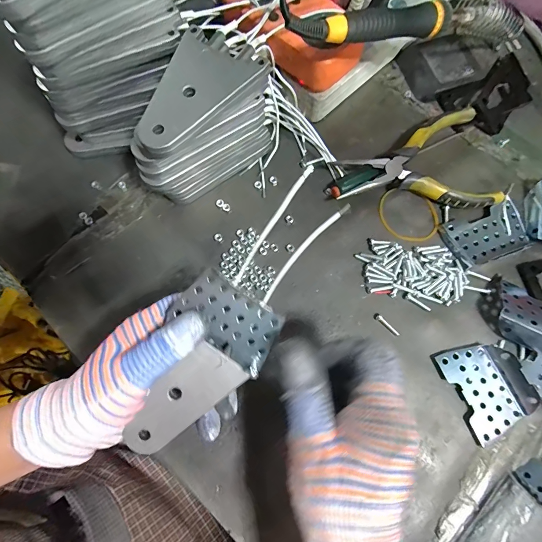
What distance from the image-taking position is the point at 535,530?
0.249 metres

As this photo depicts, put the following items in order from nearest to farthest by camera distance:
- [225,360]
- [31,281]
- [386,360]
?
[386,360]
[225,360]
[31,281]

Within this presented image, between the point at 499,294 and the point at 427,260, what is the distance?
0.064 meters

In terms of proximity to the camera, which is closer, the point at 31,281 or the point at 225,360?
the point at 225,360

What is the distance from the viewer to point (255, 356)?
229mm

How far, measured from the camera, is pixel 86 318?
28.9 centimetres

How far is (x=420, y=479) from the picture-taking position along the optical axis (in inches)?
10.20

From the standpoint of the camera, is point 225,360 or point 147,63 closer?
point 225,360

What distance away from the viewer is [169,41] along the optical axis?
0.852ft

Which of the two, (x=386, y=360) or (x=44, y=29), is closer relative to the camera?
(x=386, y=360)

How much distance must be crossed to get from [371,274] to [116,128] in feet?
0.863

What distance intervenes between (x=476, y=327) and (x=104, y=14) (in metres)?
0.365

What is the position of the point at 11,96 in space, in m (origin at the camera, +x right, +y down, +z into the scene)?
(-0.269, -0.181, 0.356)

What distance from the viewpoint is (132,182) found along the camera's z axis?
32.7 cm

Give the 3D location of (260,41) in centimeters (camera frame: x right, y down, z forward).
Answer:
(-0.8, -17.8, 26.7)

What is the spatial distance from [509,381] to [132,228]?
0.342m

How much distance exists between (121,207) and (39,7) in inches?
5.94

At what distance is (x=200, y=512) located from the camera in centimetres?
37.1

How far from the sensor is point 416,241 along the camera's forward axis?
309 mm

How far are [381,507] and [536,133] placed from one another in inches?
14.61

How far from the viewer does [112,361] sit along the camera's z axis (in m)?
0.207

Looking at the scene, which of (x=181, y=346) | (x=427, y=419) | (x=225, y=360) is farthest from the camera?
(x=427, y=419)

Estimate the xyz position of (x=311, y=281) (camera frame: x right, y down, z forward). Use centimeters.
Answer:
(3.5, 0.9, 29.8)
